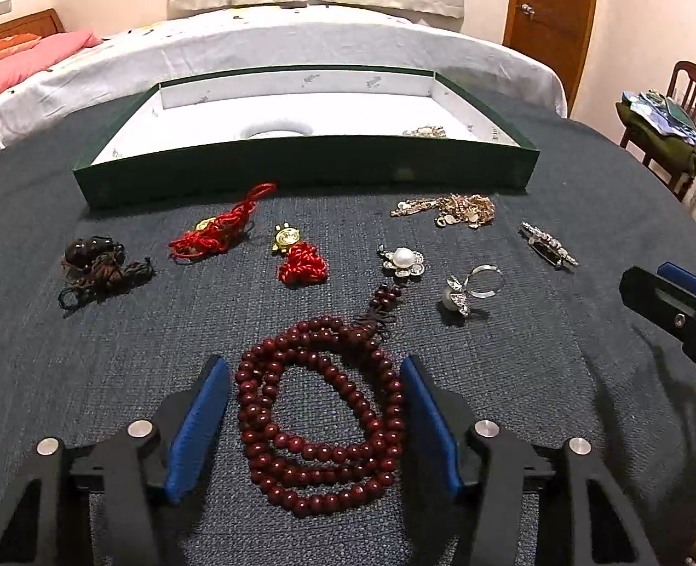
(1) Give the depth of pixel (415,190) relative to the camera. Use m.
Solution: 0.210 meters
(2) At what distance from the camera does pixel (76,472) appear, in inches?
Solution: 1.9 inches
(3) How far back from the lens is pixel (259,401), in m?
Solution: 0.108 meters
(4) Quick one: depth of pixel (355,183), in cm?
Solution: 20.7 centimeters
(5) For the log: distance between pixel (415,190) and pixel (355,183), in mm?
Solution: 39 millimeters
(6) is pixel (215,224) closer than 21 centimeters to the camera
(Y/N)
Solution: Y
